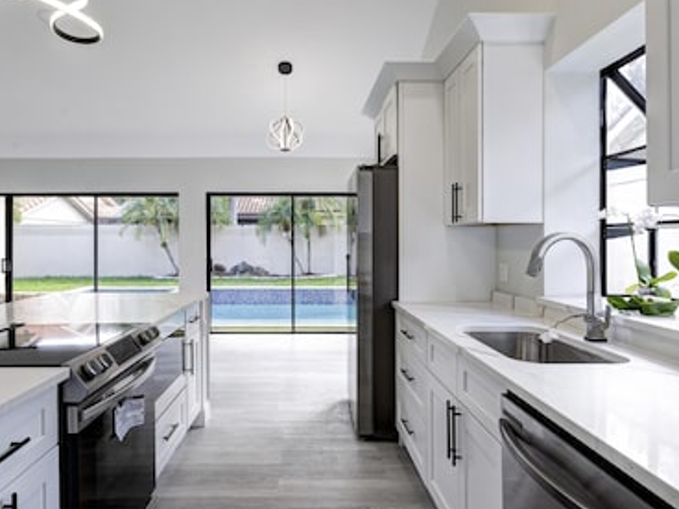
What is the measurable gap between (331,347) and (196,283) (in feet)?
6.64

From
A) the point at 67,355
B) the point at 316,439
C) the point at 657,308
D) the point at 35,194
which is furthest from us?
the point at 35,194

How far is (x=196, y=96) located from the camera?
587 cm

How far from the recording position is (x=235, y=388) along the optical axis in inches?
179

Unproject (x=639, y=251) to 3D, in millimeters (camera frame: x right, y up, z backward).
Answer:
(1359, 14, -2740)

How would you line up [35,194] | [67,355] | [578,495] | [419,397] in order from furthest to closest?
[35,194] → [419,397] → [67,355] → [578,495]

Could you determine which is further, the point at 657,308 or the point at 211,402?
the point at 211,402

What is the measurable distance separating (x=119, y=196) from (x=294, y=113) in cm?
268

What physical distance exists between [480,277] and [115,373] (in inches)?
98.9

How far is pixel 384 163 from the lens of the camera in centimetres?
385

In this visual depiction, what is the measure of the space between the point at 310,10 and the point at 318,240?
3.75 meters

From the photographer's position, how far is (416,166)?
345 centimetres

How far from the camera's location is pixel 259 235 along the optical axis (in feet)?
26.2

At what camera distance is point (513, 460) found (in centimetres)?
150

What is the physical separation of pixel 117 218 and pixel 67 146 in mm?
1382

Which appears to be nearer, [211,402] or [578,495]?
[578,495]

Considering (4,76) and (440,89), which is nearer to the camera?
(440,89)

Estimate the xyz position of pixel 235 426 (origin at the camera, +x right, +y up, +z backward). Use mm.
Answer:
(-732, -1184, -3548)

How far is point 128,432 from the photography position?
1795 millimetres

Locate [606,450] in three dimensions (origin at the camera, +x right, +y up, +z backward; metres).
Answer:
(0.48, -0.36, -1.08)

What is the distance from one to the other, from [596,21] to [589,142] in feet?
2.22

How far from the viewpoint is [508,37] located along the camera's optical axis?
2884 mm

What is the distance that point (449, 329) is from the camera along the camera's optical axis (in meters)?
2.45
